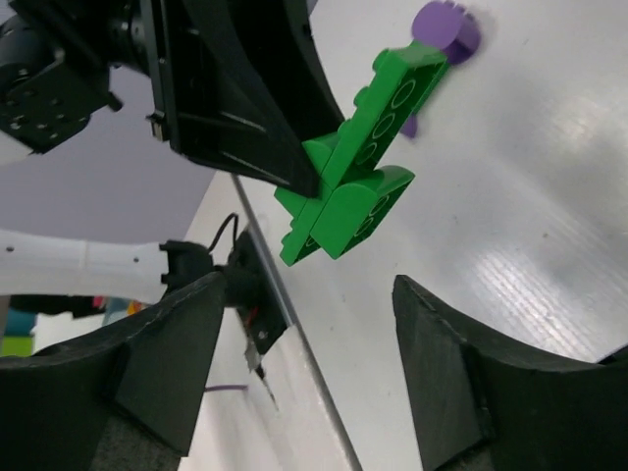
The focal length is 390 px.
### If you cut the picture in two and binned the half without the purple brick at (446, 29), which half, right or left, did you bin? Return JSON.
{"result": "left"}

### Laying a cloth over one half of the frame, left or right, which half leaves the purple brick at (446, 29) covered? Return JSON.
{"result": "right"}

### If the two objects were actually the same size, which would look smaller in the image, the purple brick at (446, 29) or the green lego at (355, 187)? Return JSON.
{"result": "the purple brick"}

